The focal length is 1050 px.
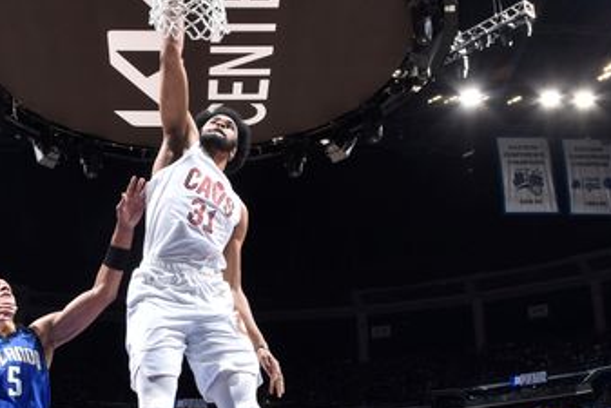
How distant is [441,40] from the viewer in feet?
37.4

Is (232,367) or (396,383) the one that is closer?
(232,367)

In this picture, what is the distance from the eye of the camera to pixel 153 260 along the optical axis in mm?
5007

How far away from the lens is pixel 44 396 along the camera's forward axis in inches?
198

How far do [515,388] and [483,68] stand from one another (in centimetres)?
1609

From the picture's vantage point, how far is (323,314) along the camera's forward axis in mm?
40366

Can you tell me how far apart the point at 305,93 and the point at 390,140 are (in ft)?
45.4

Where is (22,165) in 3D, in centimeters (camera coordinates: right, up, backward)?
(-806, 110, -2950)

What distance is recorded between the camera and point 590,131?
2762cm

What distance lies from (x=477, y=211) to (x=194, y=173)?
2983 cm

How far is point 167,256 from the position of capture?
197 inches

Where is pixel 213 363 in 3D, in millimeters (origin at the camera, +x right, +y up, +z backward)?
(-436, -752, -4889)

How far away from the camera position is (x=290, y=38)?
1225 centimetres

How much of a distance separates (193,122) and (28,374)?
61.8 inches

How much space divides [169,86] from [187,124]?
0.88ft

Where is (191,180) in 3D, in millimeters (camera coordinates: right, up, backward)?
(-554, 113, -5070)

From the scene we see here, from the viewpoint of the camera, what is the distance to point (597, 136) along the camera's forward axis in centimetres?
2791

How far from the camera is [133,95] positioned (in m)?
12.8

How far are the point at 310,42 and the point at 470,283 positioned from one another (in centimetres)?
2780
